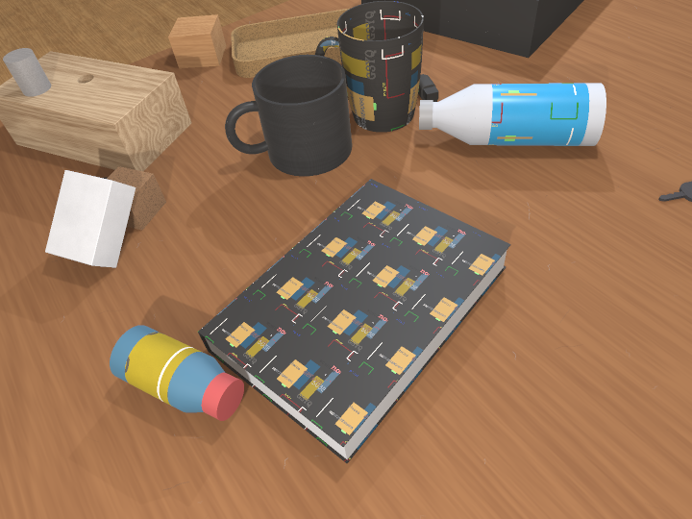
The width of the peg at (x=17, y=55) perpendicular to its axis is 3.0 cm.
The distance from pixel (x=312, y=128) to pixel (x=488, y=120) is 17.0 cm.
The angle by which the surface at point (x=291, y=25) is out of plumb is 0 deg.
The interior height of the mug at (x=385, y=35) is 10.0 cm.
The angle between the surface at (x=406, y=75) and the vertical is 3 deg.
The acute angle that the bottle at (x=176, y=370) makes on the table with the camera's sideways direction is 28 deg.
